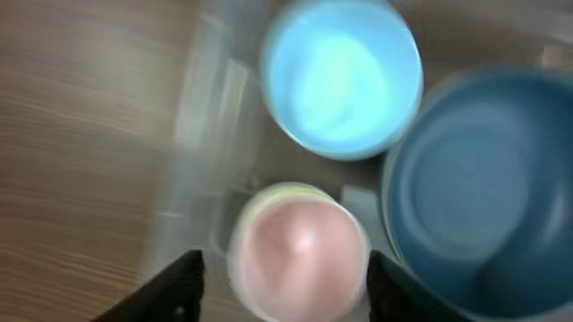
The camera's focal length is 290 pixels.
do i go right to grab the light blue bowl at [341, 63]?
Yes
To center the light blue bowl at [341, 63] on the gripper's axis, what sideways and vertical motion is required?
49 mm to the right, then 36 mm up
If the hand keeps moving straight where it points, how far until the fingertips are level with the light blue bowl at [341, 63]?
204 mm
